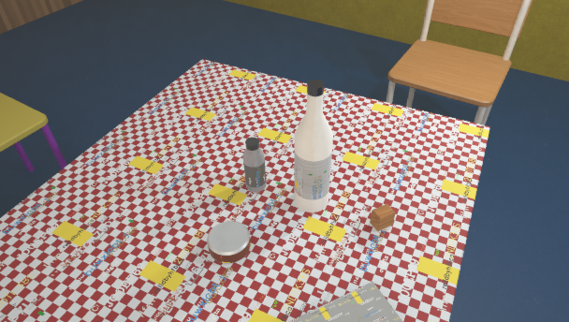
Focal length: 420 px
Operator: Which is nearer in depth, the spot at 307,198 or the spot at 311,83? Tell me briefly.
Robot: The spot at 311,83 is closer to the camera.
Operator: depth from camera for the block @ 382,217
Tell me briefly.
Robot: Its depth is about 858 millimeters.
Operator: Estimate depth: the bottle @ 313,153. Tell me briefly.
Robot: Close to 812 millimeters.
